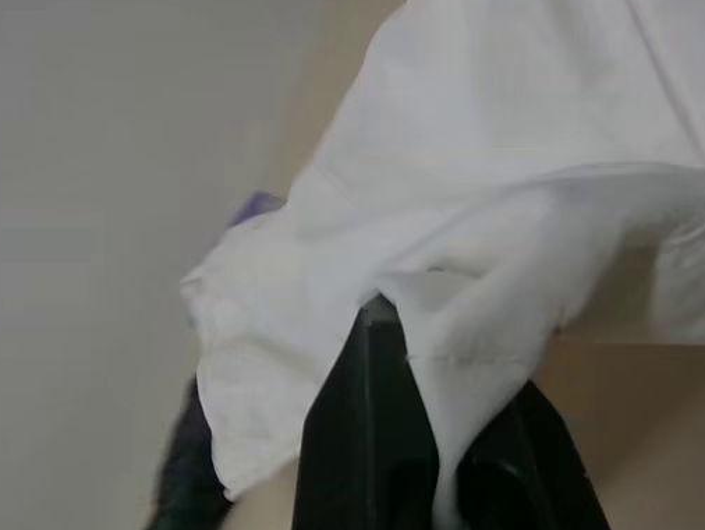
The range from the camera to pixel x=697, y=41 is 119 mm.
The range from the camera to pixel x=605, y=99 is 134 mm.
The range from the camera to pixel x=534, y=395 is 63 mm.
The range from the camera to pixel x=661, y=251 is 70 mm.
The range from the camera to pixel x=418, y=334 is 64 mm.
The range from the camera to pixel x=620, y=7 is 136 mm.
